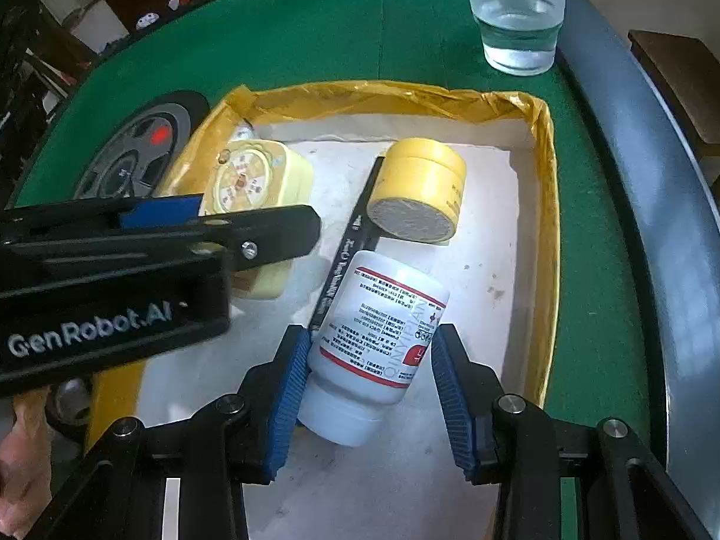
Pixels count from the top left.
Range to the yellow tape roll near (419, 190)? 14 centimetres from the camera.
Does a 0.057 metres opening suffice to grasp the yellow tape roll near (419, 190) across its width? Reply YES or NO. YES
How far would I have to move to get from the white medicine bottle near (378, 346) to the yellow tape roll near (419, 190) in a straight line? Straight line: 7 centimetres.
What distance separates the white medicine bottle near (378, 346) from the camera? Somewhere near 10 centimetres.
